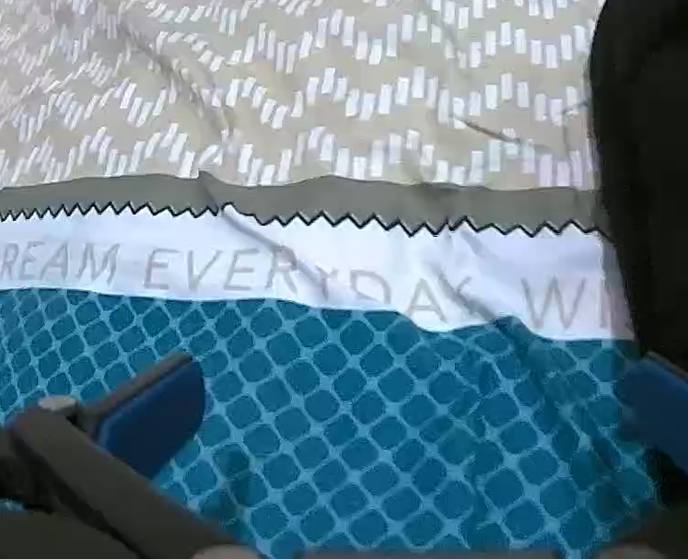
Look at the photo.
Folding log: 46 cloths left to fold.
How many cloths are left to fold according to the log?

There are 46 cloths left to fold.

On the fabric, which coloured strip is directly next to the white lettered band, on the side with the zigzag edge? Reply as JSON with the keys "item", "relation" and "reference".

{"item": "grey strip", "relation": "next to", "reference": "white lettered band"}

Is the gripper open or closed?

It is open.

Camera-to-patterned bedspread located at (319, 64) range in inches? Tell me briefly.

Roughly 11.6 inches.

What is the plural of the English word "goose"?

The plural of "goose" is "geese".

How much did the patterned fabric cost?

Can't tell from the photo.

